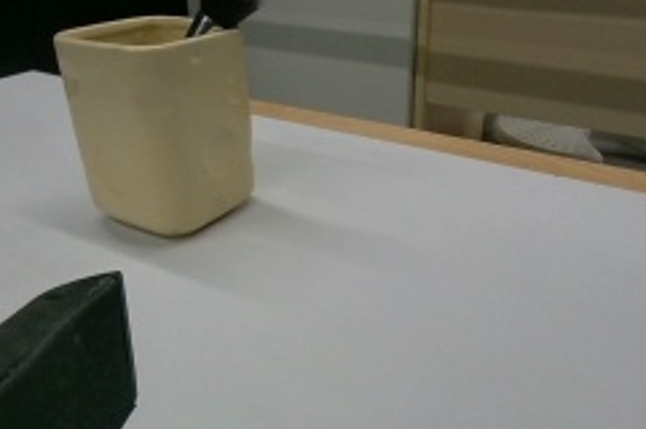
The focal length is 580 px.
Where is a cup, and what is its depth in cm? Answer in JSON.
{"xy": [156, 84], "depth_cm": 28.8}
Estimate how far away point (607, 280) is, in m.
0.302
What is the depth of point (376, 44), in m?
1.544
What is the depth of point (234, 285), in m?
0.298
